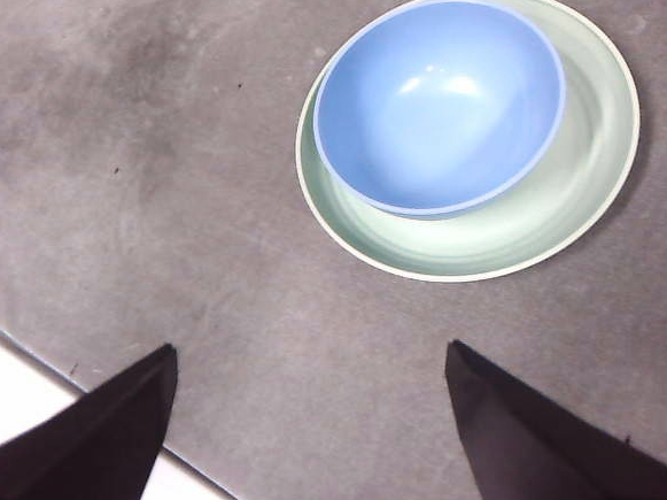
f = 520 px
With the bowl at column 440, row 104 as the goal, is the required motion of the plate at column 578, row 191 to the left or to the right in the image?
Left.
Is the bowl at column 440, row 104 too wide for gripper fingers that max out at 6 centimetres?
Yes.
